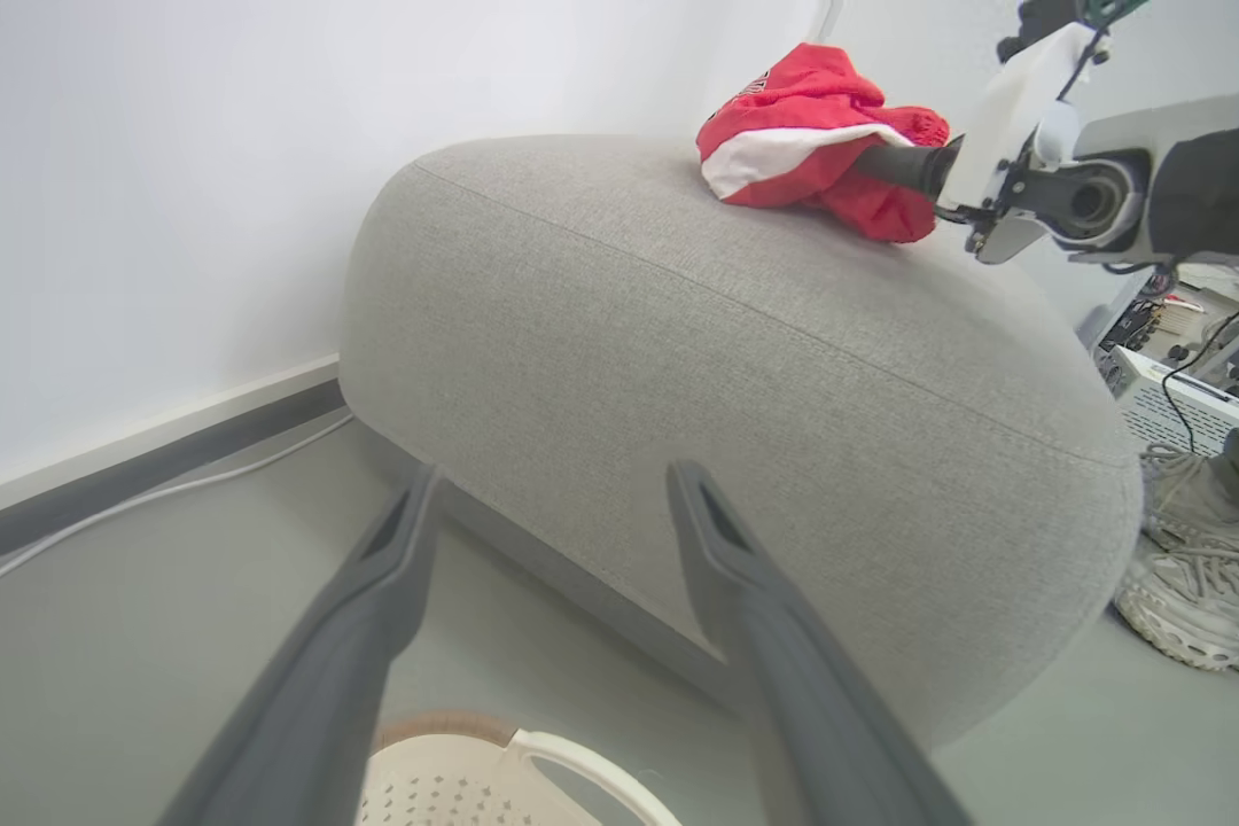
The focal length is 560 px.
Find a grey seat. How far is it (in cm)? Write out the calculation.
Position in the image: (607, 325)
Edge pixels: (347, 295), (1122, 564)
Apparent span = √((1122 − 347)² + (564 − 295)²) = 820 px
Actual span ≈ 51.8 cm
Distance from the camera = focal length × actual span ÷ apparent span = 560 × 51.8 ÷ 820 = 35.4 cm
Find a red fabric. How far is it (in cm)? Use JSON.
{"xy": [811, 93], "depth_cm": 37.3}
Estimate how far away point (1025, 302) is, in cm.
37.8
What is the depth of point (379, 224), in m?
0.415
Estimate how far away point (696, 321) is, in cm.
31.9
